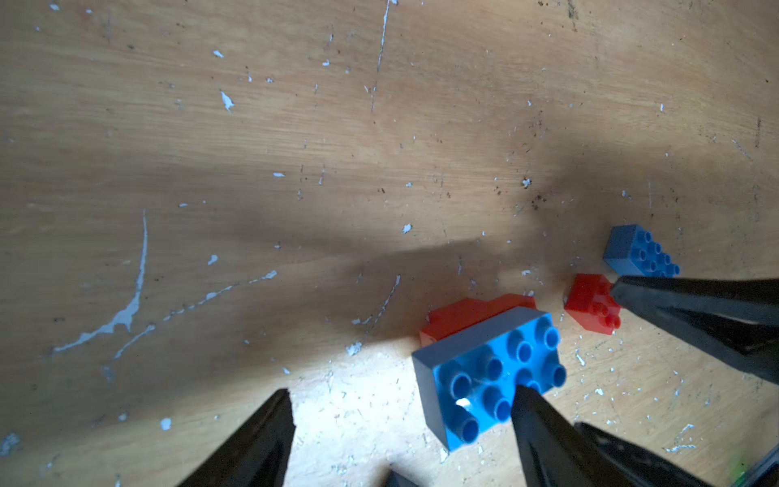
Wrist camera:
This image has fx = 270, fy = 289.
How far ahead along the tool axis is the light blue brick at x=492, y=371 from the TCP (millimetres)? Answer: 16 mm
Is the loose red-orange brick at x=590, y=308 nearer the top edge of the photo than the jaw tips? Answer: yes
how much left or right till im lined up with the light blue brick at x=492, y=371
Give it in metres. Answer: right: 0.039 m
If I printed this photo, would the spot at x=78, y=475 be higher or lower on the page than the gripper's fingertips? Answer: lower
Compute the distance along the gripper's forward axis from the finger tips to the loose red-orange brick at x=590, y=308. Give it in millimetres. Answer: 94 mm
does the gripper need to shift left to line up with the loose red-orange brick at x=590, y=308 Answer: no
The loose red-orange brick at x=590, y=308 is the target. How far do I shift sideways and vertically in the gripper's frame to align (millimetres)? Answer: right: 139 mm, down: 38 mm
